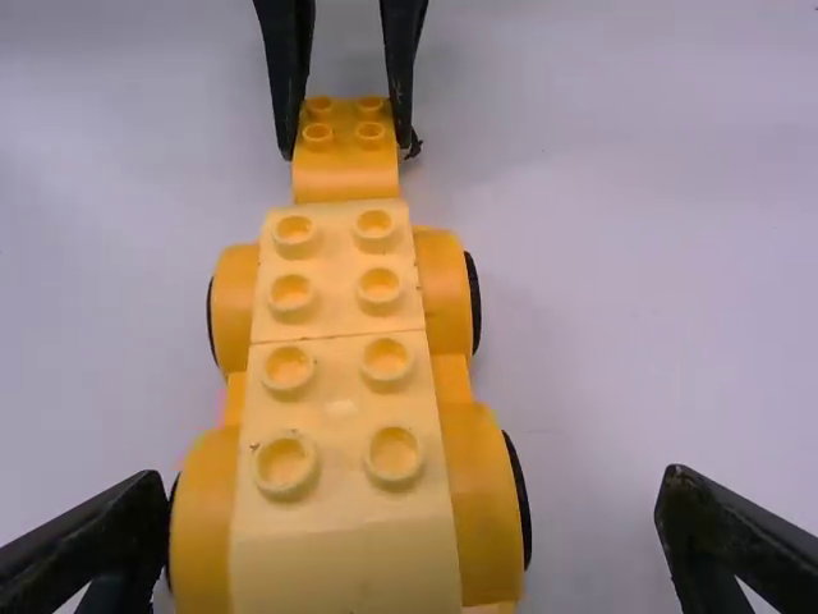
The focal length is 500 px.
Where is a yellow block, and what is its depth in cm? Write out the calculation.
Location: (345, 156)
Endpoints: (294, 150), (396, 145)
Apparent size = √((396 − 294)² + (150 − 145)²) = 102 px
True size ≈ 3.1 cm
Depth = focal length × true size / apparent size = 500 × 3.1 / 102 = 15.2 cm
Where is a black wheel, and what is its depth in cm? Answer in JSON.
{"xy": [469, 261], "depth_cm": 11.5}
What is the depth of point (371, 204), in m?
0.108
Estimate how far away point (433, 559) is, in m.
0.067
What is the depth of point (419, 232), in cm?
11.4
